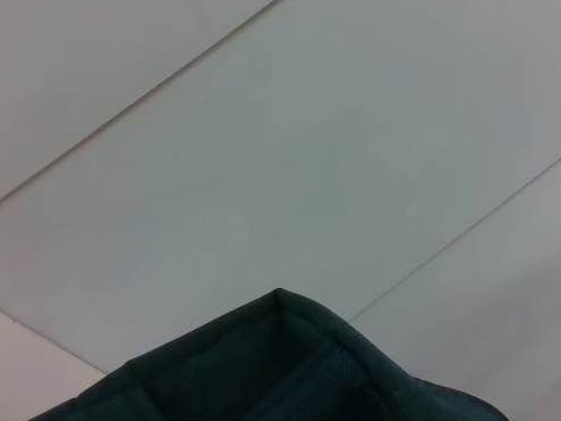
Let me know the depth of pixel column 153, row 186. Use m.
0.464
Pixel column 488, row 252 or pixel column 555, row 280, which one's closer?
pixel column 488, row 252
What distance is there between pixel column 557, row 314 and pixel column 488, row 252 in m?
0.301
Check: pixel column 557, row 314 nearer than 0.6 metres to camera? Return a boolean.
False
So how far away from us is pixel column 21, row 90 in this picture in m?
0.375
